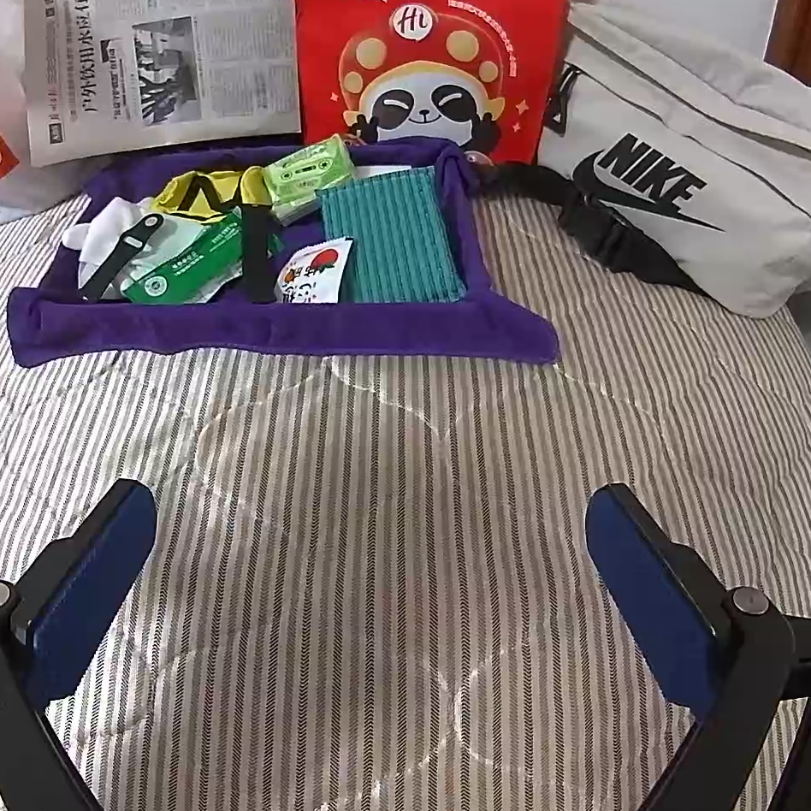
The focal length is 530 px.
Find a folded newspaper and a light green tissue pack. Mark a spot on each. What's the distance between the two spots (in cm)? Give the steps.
Folded newspaper: pixel (165, 46), depth ≈ 40.4 cm
Light green tissue pack: pixel (310, 174), depth ≈ 41.9 cm
Difference in the image plane ≈ 19.2 cm
Depth difference = 41.9 - 40.4 = 1.5 cm
Total distance = sqrt(difference in the image plane^2 + depth difference^2) = sqrt(19.2^2 + 1.5^2) = 19.3 cm
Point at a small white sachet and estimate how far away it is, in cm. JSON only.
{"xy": [310, 273], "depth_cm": 36.8}
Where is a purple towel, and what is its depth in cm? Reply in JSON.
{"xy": [276, 337], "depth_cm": 34.6}
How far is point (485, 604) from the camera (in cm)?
24.5
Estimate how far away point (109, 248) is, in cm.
37.6
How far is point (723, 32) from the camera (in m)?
0.45
